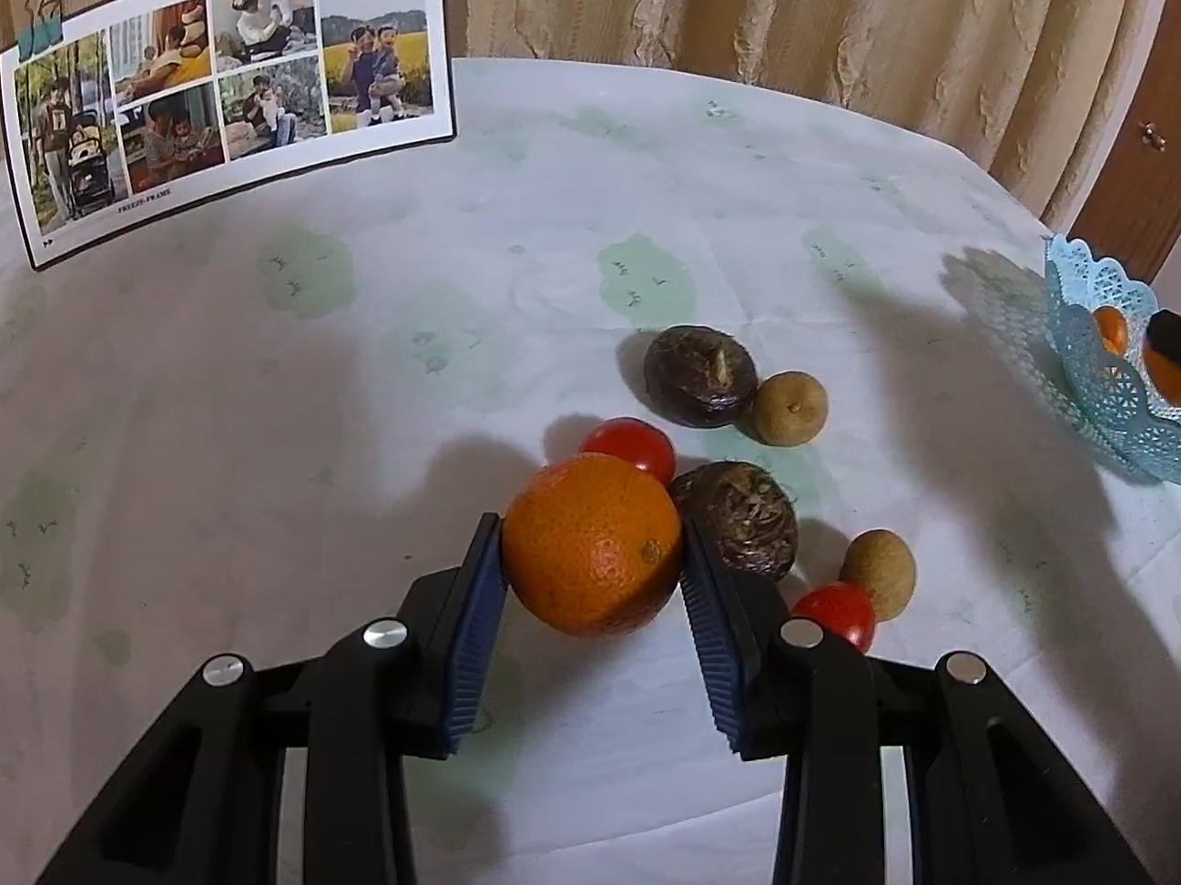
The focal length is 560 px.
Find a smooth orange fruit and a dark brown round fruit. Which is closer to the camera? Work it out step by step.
Smooth orange fruit: pixel (591, 533), depth ≈ 10.1 cm
Dark brown round fruit: pixel (738, 500), depth ≈ 14.8 cm
Compare the depths: 10.1 < 14.8
Answer: smooth orange fruit
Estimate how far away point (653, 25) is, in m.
0.522
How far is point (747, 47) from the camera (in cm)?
56.5
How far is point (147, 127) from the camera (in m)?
0.217
